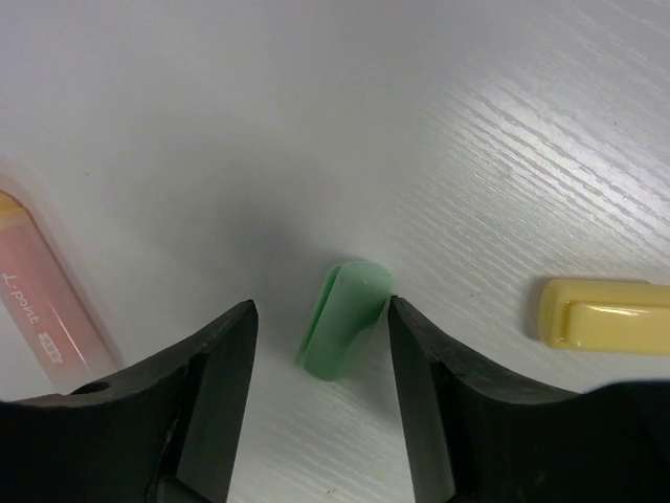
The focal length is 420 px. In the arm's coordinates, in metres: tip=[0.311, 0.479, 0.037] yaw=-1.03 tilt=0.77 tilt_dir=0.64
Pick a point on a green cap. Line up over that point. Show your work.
Green cap: pixel (341, 316)
Going straight down, the gripper lands at: (322, 308)
Error right in the image: about 0.008 m
Error up in the image: about -0.002 m
Image right, in the arm's axes = (cos(yaw), sin(yaw)) = (cos(-1.03), sin(-1.03)) = (0.515, -0.857)
Image up, in the arm's axes = (-sin(yaw), cos(yaw)) = (0.857, 0.515)
Move = error right * image right + error up * image up = 0.008 * (0.515, -0.857) + (-0.002) * (0.857, 0.515) = (0.002, -0.008) m
Goal = tip + move = (0.311, 0.479) + (0.002, -0.008) = (0.313, 0.471) m
Distance to move = sqrt(0.002^2 + (-0.008)^2) = 0.008 m
Already lined up (within 0.02 m)? 0.008 < 0.02, so yes
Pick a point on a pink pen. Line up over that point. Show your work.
Pink pen: pixel (46, 304)
Going straight down, the gripper lands at: (322, 308)
Error right in the image: about -0.102 m
Error up in the image: about 0.002 m
Image right, in the arm's axes = (cos(yaw), sin(yaw)) = (cos(-1.03), sin(-1.03)) = (0.515, -0.857)
Image up, in the arm's axes = (-sin(yaw), cos(yaw)) = (0.857, 0.515)
Move = error right * image right + error up * image up = -0.102 * (0.515, -0.857) + 0.002 * (0.857, 0.515) = (-0.051, 0.088) m
Goal = tip + move = (0.311, 0.479) + (-0.051, 0.088) = (0.260, 0.567) m
Distance to move = sqrt((-0.051)^2 + 0.088^2) = 0.102 m
Already lined up (within 0.02 m)? 0.102 >= 0.02, so no
